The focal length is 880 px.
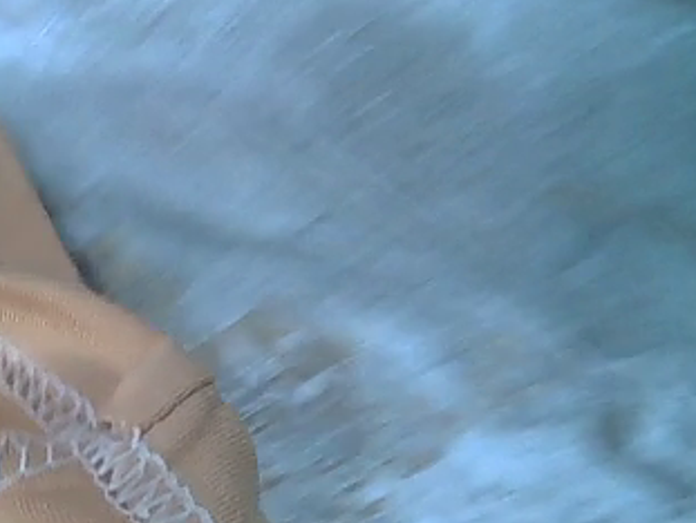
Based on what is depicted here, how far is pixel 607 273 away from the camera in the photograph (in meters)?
0.191

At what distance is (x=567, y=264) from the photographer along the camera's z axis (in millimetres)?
191

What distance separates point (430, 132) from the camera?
19.4cm

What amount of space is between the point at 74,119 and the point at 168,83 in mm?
22

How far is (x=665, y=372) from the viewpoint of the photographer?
0.188 meters

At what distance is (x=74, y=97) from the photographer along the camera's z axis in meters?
0.190

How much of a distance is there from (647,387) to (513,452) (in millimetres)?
31

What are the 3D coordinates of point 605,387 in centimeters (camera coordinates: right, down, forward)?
(5.2, 2.6, 18.7)

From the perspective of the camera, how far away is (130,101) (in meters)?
0.190

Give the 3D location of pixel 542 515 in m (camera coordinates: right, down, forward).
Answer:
(0.038, 0.051, 0.181)

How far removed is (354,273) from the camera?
0.187m

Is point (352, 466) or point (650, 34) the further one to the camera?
point (650, 34)

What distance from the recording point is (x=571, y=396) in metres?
0.186

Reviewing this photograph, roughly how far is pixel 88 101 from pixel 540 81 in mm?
100

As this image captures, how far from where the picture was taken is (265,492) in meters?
0.177

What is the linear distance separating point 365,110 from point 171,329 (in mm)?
64

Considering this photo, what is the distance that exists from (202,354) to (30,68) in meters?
0.076

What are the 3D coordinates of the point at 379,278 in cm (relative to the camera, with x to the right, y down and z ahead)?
(0.6, 0.4, 18.7)
